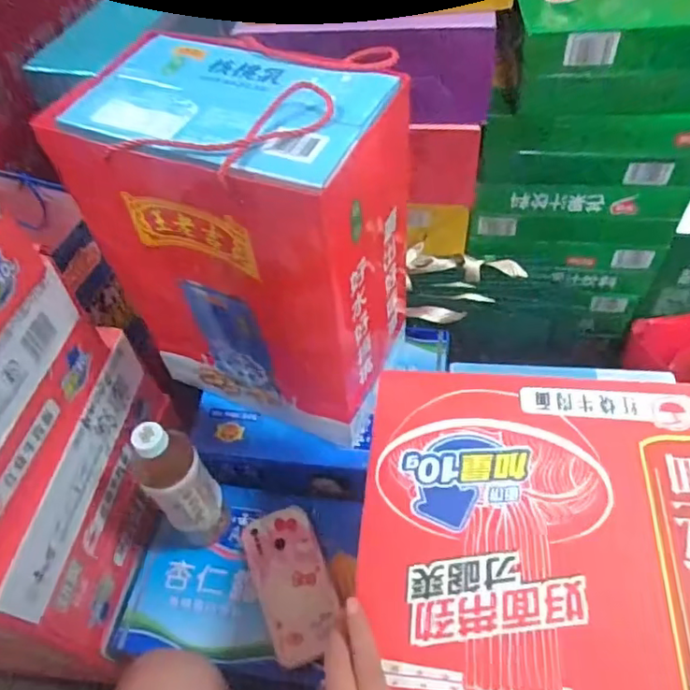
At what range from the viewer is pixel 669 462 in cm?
47.3

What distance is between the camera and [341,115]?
17.84 inches

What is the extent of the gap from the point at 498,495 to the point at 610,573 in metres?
0.09

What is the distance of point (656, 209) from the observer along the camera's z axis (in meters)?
0.74

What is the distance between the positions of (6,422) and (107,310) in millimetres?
334

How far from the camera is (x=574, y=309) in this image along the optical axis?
864 millimetres

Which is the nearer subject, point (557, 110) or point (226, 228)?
point (226, 228)

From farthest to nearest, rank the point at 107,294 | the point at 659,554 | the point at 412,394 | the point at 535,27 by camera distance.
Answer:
1. the point at 107,294
2. the point at 535,27
3. the point at 412,394
4. the point at 659,554

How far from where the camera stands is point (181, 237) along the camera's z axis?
514 millimetres

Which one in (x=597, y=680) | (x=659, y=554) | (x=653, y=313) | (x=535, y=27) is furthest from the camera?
(x=653, y=313)

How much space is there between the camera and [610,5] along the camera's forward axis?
59.2 centimetres

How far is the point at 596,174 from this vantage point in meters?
0.70

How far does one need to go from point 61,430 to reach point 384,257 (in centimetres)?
35.6

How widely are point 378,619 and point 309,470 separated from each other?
345 millimetres

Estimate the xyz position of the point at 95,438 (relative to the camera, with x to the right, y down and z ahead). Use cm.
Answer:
(-26.2, 9.9, 61.5)

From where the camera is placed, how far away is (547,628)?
1.339ft

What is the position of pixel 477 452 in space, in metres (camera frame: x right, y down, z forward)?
(0.111, 0.090, 0.493)

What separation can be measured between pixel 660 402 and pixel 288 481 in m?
0.44

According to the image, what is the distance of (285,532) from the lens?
68.6 centimetres

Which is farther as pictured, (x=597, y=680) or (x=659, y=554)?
(x=659, y=554)

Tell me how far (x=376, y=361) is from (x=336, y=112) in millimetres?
285

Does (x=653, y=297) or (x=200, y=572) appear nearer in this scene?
(x=200, y=572)

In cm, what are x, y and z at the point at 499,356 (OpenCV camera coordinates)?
(22.5, 1.7, 85.1)
